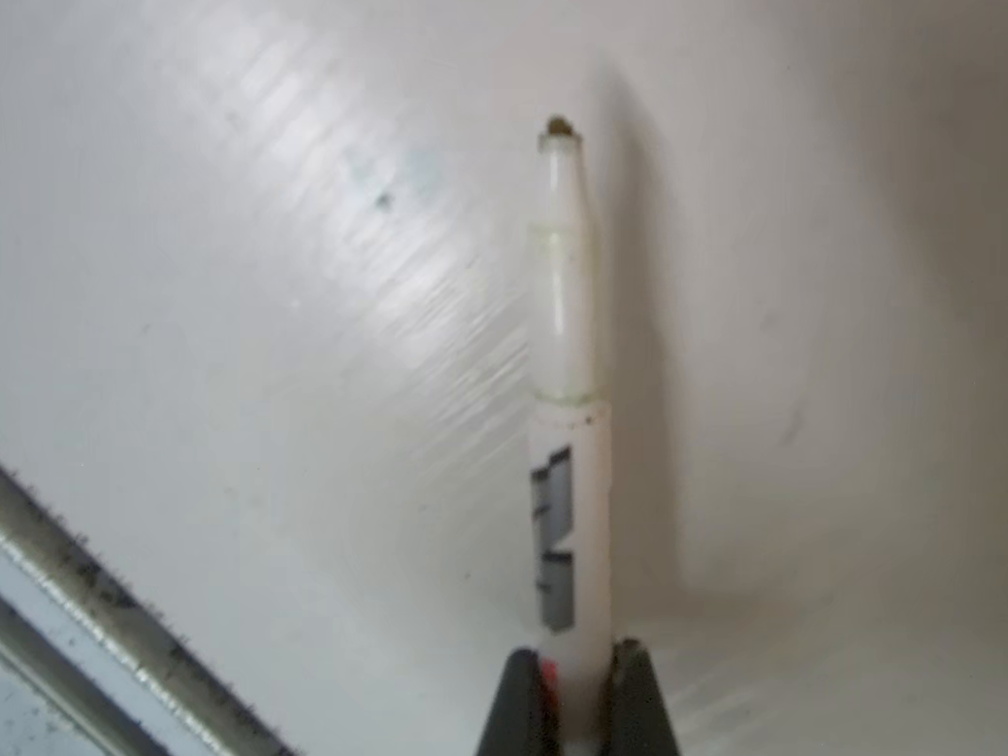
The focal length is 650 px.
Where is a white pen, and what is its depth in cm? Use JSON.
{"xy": [566, 315], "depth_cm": 8.7}
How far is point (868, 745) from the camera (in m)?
0.110
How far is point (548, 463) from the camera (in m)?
0.089
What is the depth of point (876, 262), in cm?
8.8
